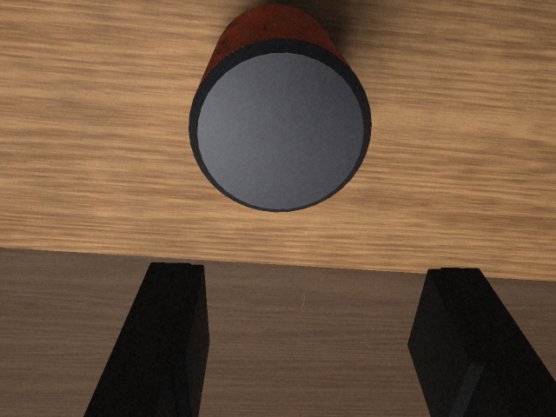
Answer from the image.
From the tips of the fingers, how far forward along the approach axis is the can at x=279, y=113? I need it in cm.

Roughly 9.6 cm.

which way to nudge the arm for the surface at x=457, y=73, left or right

Right.

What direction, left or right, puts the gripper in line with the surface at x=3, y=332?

Left.

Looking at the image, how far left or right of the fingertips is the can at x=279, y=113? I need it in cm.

Left 0.6 cm.

